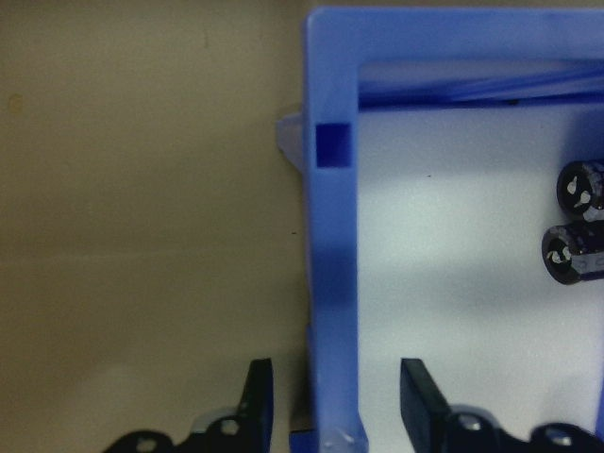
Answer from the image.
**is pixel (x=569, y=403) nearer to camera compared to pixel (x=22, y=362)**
No.

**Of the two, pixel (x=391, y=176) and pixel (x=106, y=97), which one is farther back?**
pixel (x=391, y=176)

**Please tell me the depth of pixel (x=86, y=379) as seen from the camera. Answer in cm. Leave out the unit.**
21.4

